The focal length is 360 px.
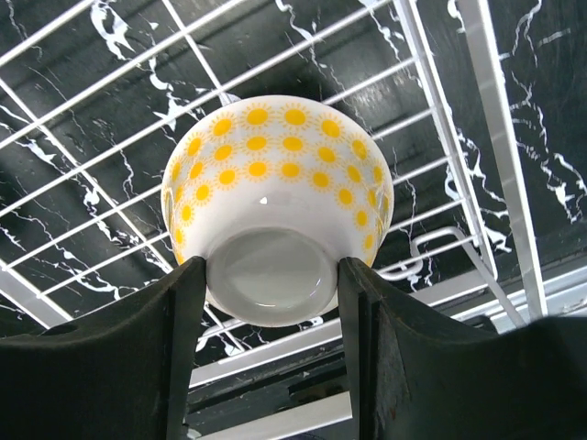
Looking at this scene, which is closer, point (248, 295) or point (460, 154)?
point (248, 295)

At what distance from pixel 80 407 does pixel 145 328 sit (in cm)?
2.4

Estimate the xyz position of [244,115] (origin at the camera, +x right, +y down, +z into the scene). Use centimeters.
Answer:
(-2.1, -4.6, 15.5)

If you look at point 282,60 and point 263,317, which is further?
point 282,60

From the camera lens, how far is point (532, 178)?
23.6cm

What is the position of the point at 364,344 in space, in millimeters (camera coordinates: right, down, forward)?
(20, 34, 101)

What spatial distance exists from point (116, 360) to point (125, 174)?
7.51 inches

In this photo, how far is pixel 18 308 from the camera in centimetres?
28.9

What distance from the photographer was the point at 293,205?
5.31 inches

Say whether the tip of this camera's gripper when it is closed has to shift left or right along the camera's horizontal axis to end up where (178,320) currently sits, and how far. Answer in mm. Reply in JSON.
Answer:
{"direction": "left", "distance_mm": 24}

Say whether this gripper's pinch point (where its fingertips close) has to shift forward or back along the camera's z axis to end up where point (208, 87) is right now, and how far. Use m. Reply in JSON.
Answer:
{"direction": "forward", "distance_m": 0.054}

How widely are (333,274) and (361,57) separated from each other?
12.5 centimetres

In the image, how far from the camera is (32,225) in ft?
0.817

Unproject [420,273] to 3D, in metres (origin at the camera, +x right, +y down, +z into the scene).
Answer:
(0.097, 0.039, 0.277)

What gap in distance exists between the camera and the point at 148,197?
0.783ft

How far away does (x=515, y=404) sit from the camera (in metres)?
0.042

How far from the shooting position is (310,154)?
0.144m

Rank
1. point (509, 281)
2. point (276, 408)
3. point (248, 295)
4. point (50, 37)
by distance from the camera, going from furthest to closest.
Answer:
point (276, 408) → point (509, 281) → point (50, 37) → point (248, 295)

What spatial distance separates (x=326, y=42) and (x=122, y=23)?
0.351 feet

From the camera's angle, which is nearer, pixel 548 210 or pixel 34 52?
pixel 34 52

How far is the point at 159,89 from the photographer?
0.667 ft

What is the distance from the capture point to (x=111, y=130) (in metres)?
0.215

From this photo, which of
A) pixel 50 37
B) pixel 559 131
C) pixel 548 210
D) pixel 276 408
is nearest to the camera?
pixel 50 37

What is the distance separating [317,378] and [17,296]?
252mm

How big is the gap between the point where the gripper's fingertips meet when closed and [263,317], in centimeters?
2.4

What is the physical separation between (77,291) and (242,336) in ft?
0.448

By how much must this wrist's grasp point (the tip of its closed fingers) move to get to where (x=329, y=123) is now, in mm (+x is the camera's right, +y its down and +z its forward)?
(23, -60, 5)
